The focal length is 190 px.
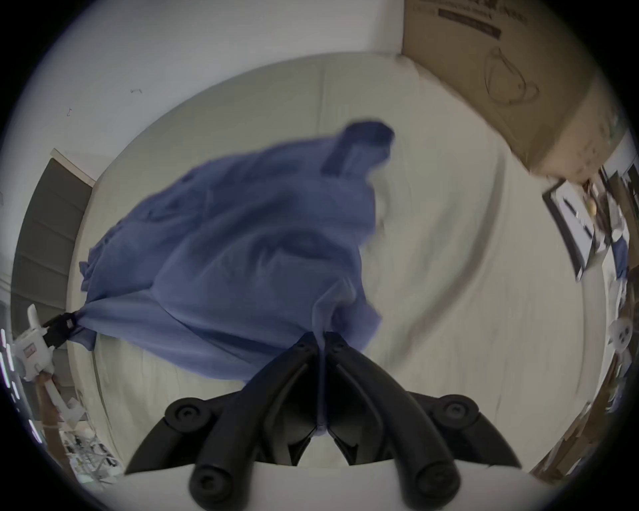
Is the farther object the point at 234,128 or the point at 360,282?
the point at 234,128

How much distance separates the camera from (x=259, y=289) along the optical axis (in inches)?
5.97

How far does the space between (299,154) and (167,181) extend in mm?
227

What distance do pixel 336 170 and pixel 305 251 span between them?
89 millimetres

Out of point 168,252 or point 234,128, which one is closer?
point 168,252

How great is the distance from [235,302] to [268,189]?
0.368ft

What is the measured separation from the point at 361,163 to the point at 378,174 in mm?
21

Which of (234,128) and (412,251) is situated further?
(234,128)

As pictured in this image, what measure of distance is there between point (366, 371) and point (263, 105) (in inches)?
14.98

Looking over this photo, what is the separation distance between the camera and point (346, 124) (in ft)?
0.69

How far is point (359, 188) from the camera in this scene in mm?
168

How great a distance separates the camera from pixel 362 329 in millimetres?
133

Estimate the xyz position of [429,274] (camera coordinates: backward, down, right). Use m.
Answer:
(-0.140, 0.016, 0.092)

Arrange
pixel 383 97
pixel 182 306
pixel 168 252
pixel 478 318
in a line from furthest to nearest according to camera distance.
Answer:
pixel 383 97 > pixel 168 252 > pixel 182 306 > pixel 478 318

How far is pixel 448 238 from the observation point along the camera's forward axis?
0.485 feet

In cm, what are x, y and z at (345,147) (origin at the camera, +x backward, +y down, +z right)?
(-18.6, -11.9, 2.9)

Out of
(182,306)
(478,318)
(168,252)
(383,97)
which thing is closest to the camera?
(478,318)

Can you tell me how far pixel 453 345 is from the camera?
0.12 meters

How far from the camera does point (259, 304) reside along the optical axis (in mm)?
148

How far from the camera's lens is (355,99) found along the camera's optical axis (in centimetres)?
23.1

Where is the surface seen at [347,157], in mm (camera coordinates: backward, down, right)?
(-180, -102, 30)

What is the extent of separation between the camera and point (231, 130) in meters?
0.24
